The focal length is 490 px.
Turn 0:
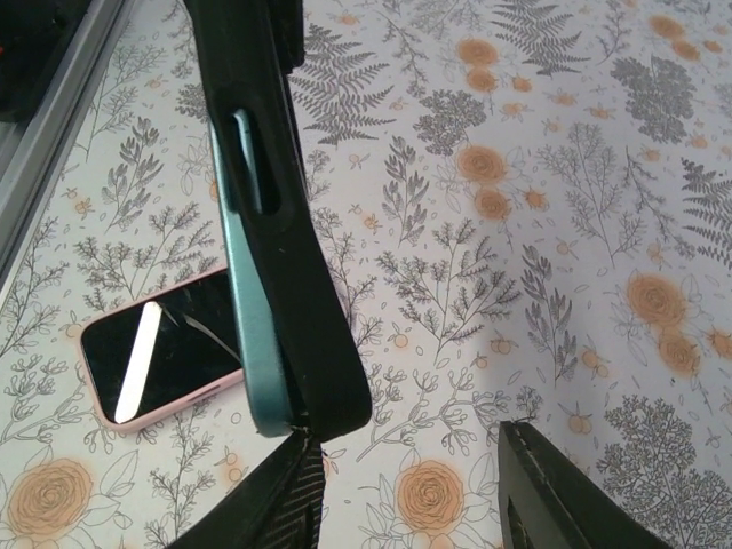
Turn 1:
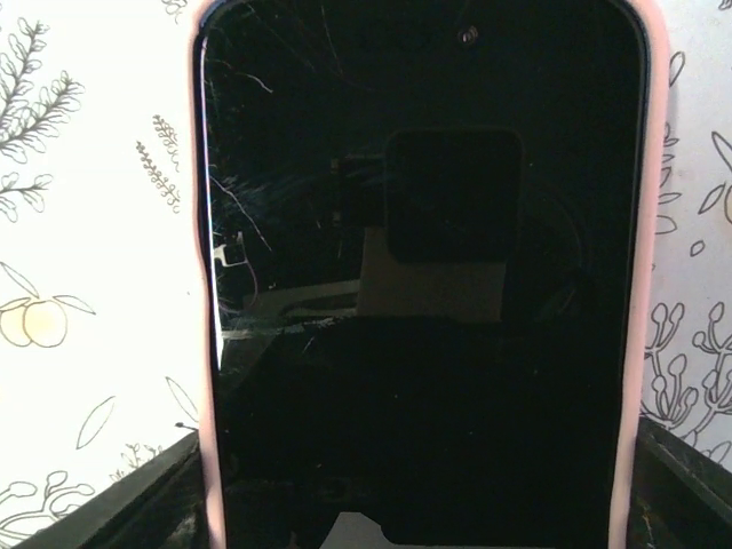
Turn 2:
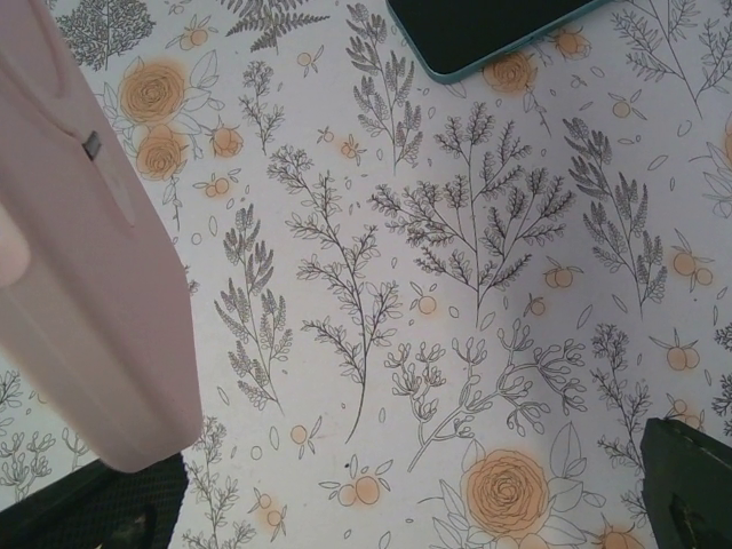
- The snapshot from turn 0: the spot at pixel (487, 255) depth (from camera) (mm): 360
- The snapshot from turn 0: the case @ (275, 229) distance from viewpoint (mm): 87
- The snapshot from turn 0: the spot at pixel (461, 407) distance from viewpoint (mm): 303
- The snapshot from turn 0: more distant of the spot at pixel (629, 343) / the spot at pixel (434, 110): spot at pixel (434, 110)
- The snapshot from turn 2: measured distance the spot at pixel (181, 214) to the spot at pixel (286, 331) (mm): 89
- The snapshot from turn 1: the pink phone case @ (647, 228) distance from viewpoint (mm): 76
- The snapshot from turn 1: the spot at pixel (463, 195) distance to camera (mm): 77
